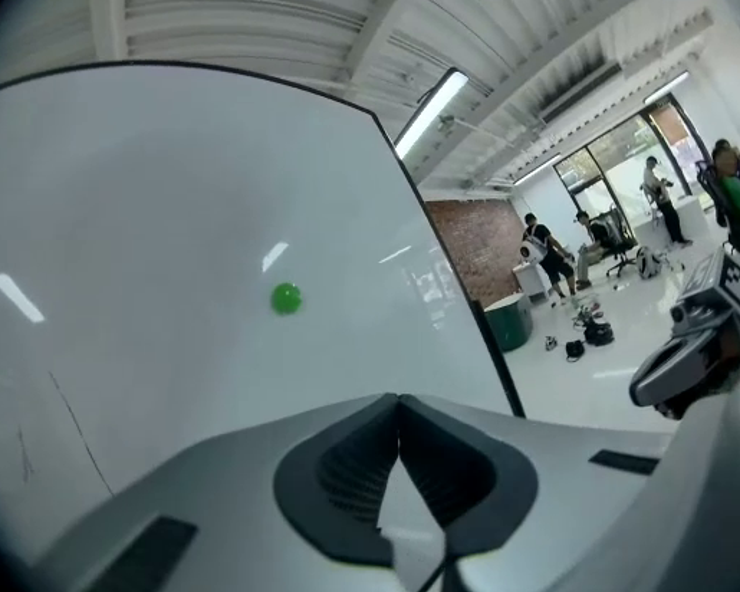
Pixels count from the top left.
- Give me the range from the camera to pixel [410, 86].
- 156.1 cm
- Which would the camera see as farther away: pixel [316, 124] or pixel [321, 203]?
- pixel [316, 124]
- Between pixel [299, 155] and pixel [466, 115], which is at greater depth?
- pixel [466, 115]
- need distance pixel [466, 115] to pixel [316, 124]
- 314.1 cm
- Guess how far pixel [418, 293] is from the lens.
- 36.6 cm
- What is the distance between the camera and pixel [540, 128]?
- 258.0 cm
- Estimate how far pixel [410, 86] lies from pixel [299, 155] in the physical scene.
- 225.5 cm
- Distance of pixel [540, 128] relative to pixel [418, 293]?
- 483.0 cm
